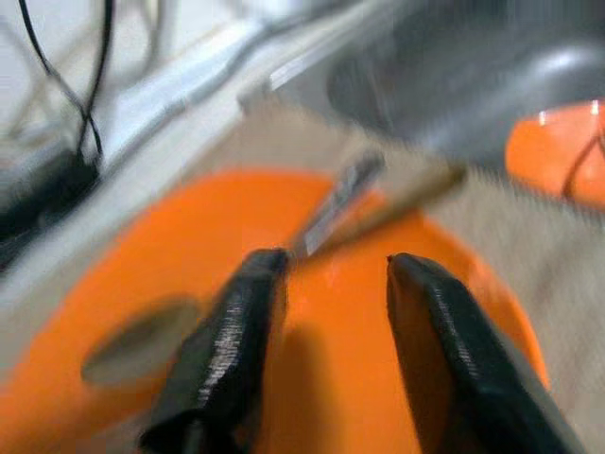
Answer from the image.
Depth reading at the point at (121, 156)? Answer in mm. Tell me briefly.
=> The camera is 355 mm from the point at (121, 156).
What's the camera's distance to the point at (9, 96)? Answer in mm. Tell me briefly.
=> Estimated at 307 mm.
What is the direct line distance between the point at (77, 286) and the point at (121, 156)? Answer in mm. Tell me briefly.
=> They're about 161 mm apart.
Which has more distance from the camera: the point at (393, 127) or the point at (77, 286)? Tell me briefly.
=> Farther: the point at (393, 127)
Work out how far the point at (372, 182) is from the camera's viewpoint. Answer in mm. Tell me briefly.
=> The depth is 207 mm.
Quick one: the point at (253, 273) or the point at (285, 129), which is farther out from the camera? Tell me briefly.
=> That would be the point at (285, 129).
